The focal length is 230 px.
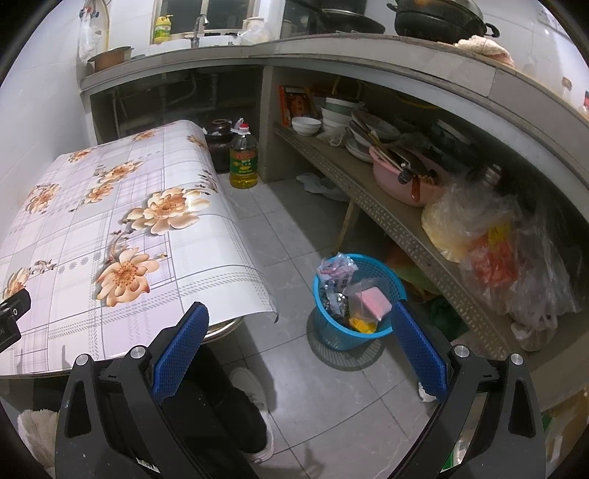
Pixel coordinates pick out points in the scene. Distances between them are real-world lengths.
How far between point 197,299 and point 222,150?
1176 millimetres

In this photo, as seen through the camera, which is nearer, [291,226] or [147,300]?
[147,300]

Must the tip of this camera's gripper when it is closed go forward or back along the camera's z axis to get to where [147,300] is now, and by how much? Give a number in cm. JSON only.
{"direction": "forward", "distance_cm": 5.1}

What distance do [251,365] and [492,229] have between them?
71.8 centimetres

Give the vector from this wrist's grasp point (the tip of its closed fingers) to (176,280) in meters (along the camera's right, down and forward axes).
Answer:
(-0.125, 0.005, 0.074)

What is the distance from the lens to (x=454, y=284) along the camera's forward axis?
405 millimetres

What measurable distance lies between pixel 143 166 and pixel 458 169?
37.22 inches

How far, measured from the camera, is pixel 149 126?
118.3 cm

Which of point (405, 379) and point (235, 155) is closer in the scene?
point (405, 379)

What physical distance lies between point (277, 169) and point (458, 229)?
3.389 feet

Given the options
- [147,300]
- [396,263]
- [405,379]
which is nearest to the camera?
[147,300]

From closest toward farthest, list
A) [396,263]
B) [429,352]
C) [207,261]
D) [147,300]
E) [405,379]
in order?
1. [429,352]
2. [147,300]
3. [207,261]
4. [405,379]
5. [396,263]

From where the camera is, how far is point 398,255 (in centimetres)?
77.1

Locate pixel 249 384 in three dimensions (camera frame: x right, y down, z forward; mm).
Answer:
(-128, 366, 482)

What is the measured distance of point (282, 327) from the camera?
2.201 ft

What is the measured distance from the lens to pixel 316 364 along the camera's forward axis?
0.59 m

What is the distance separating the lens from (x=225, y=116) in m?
1.36

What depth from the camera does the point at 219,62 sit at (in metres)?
0.87

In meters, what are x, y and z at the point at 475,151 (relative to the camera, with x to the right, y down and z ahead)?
(0.623, -0.314, 0.571)

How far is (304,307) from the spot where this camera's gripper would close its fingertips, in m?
0.64

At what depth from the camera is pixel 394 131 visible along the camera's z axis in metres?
0.74

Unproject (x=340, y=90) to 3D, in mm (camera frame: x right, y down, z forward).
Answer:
(226, -817, 1029)

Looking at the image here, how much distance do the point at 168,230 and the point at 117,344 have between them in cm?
15.5

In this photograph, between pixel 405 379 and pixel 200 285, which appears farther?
pixel 405 379

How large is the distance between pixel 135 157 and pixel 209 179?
267 mm

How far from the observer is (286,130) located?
0.96m

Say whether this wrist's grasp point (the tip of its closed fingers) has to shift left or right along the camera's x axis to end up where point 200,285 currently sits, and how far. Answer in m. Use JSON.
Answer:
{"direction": "left", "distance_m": 0.098}
